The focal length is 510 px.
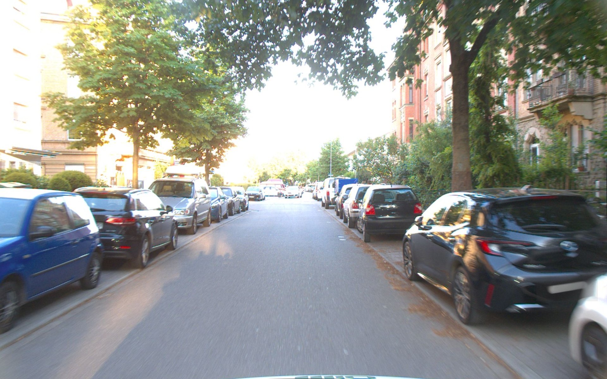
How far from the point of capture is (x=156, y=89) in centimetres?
1599

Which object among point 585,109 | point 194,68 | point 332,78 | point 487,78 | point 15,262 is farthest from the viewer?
point 585,109

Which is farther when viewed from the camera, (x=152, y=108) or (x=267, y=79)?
(x=152, y=108)

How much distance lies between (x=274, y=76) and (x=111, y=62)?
20.2 feet

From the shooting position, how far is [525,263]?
201 inches

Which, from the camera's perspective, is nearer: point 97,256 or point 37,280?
point 37,280

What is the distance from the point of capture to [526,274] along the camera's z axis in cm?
505

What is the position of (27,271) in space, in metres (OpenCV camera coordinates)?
(-3.15, 0.91, 5.73)

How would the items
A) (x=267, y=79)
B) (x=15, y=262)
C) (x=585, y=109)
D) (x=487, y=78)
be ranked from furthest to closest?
(x=585, y=109)
(x=487, y=78)
(x=267, y=79)
(x=15, y=262)

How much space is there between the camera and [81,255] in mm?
7132

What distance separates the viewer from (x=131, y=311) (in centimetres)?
649

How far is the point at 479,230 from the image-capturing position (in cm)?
538

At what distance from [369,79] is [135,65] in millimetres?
7012

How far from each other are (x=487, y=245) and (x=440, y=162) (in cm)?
1483

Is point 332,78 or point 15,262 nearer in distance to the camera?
point 15,262

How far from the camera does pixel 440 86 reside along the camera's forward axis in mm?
40856

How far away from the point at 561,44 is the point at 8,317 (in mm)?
7459

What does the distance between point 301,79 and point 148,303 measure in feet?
24.1

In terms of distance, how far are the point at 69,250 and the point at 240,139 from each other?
2716 cm

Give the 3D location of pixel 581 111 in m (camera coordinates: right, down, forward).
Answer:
(10.71, -2.81, 20.03)

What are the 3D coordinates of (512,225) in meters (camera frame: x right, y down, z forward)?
(2.15, 0.39, 5.38)

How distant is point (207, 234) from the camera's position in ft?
53.2

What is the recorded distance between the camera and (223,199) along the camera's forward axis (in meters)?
22.2
